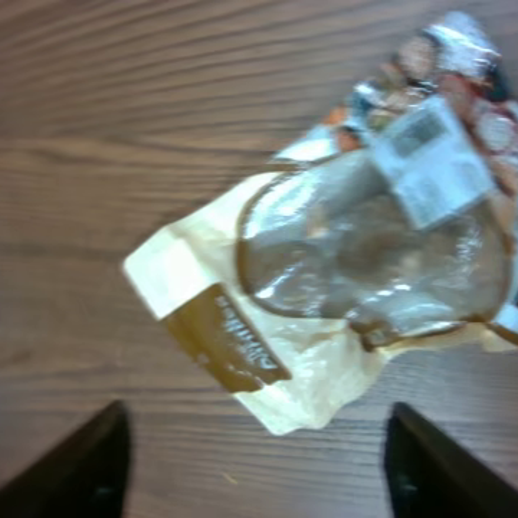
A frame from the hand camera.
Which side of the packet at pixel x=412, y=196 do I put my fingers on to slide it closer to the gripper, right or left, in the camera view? Right.
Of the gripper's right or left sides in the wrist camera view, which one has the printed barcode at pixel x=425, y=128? Right.
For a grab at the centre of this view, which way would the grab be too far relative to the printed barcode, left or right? Left.
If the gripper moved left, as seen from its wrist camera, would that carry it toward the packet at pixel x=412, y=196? No.
